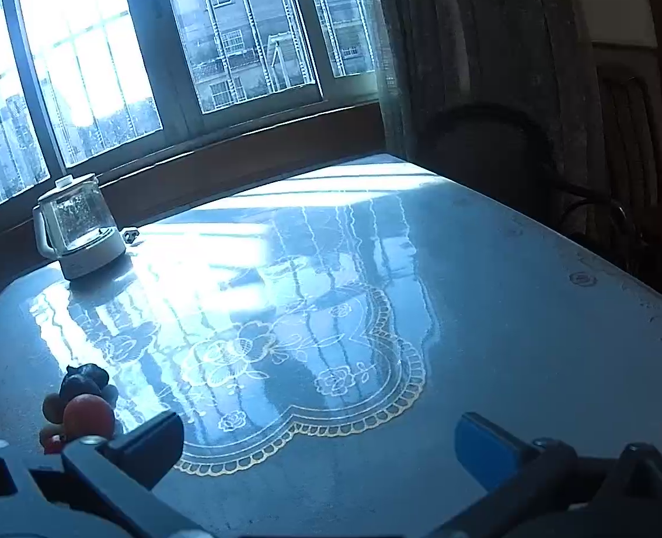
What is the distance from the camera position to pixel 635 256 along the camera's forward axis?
3.154 feet

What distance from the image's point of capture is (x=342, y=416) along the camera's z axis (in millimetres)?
257

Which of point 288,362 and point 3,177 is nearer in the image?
point 288,362

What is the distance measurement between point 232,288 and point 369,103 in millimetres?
951

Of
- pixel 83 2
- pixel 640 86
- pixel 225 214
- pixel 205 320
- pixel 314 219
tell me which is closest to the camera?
pixel 205 320

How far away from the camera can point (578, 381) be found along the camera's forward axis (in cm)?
23.0

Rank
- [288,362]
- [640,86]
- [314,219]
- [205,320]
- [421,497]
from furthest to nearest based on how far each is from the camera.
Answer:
[640,86] → [314,219] → [205,320] → [288,362] → [421,497]

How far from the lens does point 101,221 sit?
693mm

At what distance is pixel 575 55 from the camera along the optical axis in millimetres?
1115

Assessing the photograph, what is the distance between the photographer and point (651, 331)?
0.813ft

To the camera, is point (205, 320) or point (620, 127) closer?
point (205, 320)

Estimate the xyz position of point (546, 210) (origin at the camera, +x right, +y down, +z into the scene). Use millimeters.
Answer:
(683, -201, 1253)

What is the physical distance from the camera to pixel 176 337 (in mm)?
406

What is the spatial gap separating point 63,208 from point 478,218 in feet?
2.209

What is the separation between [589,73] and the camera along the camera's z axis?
1.175m

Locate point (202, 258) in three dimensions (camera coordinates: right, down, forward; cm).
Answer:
(-18.2, -1.7, 59.6)

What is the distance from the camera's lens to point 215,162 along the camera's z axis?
1246 millimetres

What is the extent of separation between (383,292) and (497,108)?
1094mm

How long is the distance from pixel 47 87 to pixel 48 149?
0.227 metres

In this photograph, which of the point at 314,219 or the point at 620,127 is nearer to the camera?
the point at 314,219

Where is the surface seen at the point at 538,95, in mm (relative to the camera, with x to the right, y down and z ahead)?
(650, -563, 1183)

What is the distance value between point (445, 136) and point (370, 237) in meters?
0.849

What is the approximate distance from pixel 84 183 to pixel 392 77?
86.7 centimetres
